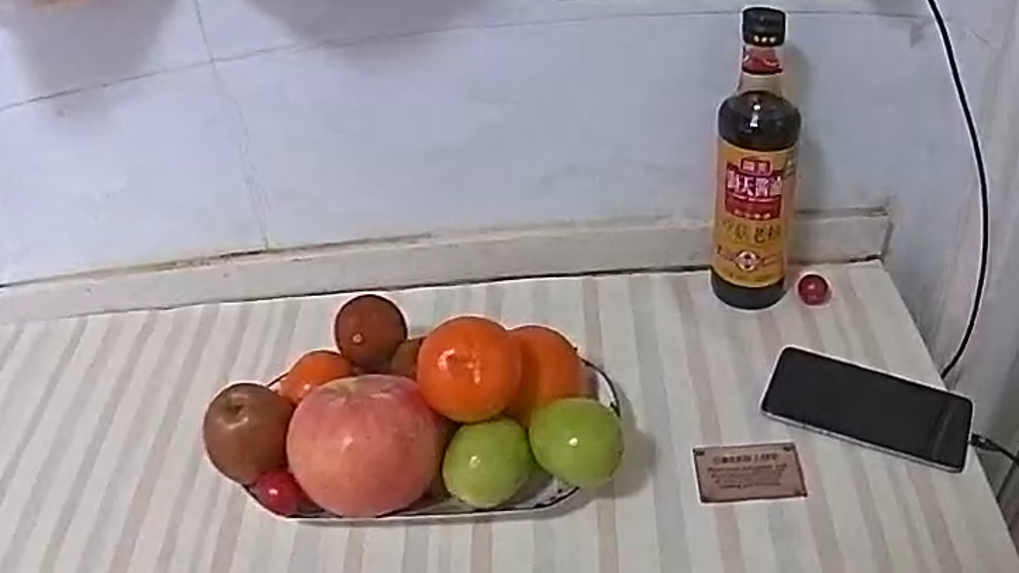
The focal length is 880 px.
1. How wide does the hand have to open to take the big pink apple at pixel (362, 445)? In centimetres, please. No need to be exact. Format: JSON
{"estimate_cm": 10}
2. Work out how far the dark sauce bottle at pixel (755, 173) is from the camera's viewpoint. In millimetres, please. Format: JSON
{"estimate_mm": 614}
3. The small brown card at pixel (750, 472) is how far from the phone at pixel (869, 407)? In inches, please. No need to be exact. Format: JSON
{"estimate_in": 4}
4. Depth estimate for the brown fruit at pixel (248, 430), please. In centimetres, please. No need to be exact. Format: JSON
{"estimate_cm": 55}
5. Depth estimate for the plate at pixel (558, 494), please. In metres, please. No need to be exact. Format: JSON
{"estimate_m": 0.57}
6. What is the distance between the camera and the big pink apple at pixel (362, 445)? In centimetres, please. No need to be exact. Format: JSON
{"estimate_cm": 51}
